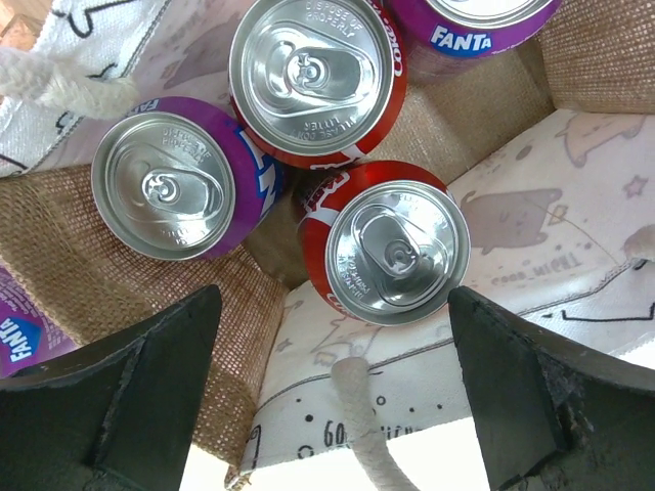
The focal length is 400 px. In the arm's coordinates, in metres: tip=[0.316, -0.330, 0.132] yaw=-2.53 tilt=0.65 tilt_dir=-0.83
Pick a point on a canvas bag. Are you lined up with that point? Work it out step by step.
Canvas bag: at (62, 227)
Where the gripper would land if it went straight down: (335, 297)
Offset right in the image ~ -0.086 m
Offset up in the image ~ 0.030 m
Image right, in the arm's axes = (cos(yaw), sin(yaw)) = (cos(-2.53), sin(-2.53)) = (-0.819, -0.574)
Image up, in the arm's axes = (-sin(yaw), cos(yaw)) = (0.574, -0.819)
Move = offset right * image right + offset up * image up = -0.086 * (-0.819, -0.574) + 0.030 * (0.574, -0.819) = (0.088, 0.025) m
New position = tip + move = (0.316, -0.330) + (0.088, 0.025) = (0.404, -0.305) m
Distance to move = sqrt(0.088**2 + 0.025**2) = 0.091 m
Lined up (within 0.02 m)? 0.091 >= 0.02, so no
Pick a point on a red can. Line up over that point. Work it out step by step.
Red can: at (383, 230)
Where the gripper would land if it went straight down: (335, 297)
Offset right in the image ~ 0.017 m
Offset up in the image ~ 0.026 m
Image right, in the arm's axes = (cos(yaw), sin(yaw)) = (cos(-2.53), sin(-2.53)) = (-0.819, -0.574)
Image up, in the arm's axes = (-sin(yaw), cos(yaw)) = (0.574, -0.819)
Move = offset right * image right + offset up * image up = 0.017 * (-0.819, -0.574) + 0.026 * (0.574, -0.819) = (0.001, -0.031) m
New position = tip + move = (0.316, -0.330) + (0.001, -0.031) = (0.317, -0.361) m
Distance to move = sqrt(0.001**2 + (-0.031)**2) = 0.031 m
Lined up before moving (within 0.02 m)? 0.031 >= 0.02, so no
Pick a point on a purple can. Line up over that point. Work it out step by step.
Purple can: at (448, 35)
Where the gripper would land if it went straight down: (335, 297)
Offset right in the image ~ 0.037 m
Offset up in the image ~ 0.090 m
Image right, in the arm's axes = (cos(yaw), sin(yaw)) = (cos(-2.53), sin(-2.53)) = (-0.819, -0.574)
Image up, in the arm's axes = (-sin(yaw), cos(yaw)) = (0.574, -0.819)
Move = offset right * image right + offset up * image up = 0.037 * (-0.819, -0.574) + 0.090 * (0.574, -0.819) = (0.021, -0.095) m
New position = tip + move = (0.316, -0.330) + (0.021, -0.095) = (0.337, -0.425) m
Distance to move = sqrt(0.021**2 + (-0.095)**2) = 0.097 m
Lined up before moving (within 0.02 m)? 0.097 >= 0.02, so no
